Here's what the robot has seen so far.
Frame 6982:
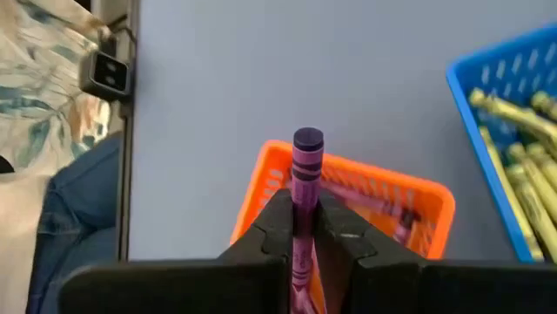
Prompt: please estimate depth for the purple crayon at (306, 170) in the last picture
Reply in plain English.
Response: The distance between the camera and the purple crayon at (306, 170) in the last picture comes out to 0.084 m.

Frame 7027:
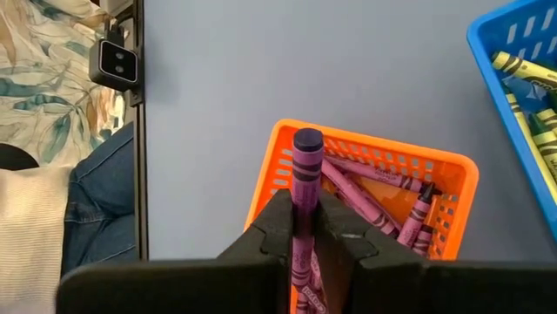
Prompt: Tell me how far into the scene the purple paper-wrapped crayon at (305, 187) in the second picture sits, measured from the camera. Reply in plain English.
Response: The camera is separated from the purple paper-wrapped crayon at (305, 187) in the second picture by 0.087 m.

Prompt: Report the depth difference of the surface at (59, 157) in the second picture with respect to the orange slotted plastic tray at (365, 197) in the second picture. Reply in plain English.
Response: The distance from the camera to the surface at (59, 157) in the second picture minus the distance to the orange slotted plastic tray at (365, 197) in the second picture comes out to 1.347 m.

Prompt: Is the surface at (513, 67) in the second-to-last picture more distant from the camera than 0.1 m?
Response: Yes

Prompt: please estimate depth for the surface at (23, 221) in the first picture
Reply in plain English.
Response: The depth of the surface at (23, 221) in the first picture is 0.491 m.

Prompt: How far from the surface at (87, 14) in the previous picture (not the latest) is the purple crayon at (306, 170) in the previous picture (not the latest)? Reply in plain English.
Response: The direct distance between the purple crayon at (306, 170) in the previous picture (not the latest) and the surface at (87, 14) in the previous picture (not the latest) works out to 2.393 m.

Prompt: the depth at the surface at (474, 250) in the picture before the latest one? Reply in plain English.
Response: The estimated depth of the surface at (474, 250) in the picture before the latest one from the camera is 0.172 m.

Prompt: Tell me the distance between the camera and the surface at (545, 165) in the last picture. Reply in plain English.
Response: The distance between the lens and the surface at (545, 165) in the last picture is 0.150 m.

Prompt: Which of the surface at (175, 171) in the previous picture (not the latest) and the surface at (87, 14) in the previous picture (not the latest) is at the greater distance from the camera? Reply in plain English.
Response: Comparing how far the surface at (175, 171) in the previous picture (not the latest) and the surface at (87, 14) in the previous picture (not the latest) are from the camera, the farther is the surface at (87, 14) in the previous picture (not the latest).

